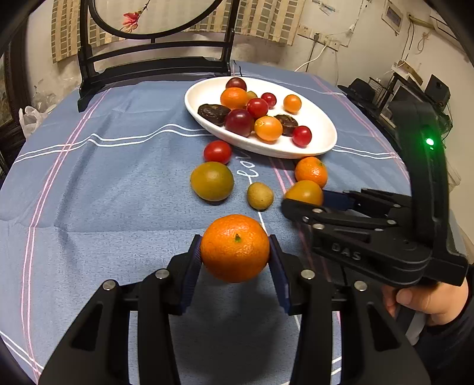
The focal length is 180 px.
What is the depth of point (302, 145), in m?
0.24
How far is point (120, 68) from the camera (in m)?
0.28
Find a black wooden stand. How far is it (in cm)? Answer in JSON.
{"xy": [154, 62], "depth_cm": 30.4}
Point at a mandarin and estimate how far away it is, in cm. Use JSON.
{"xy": [235, 248], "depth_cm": 9.7}
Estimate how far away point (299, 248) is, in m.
0.17
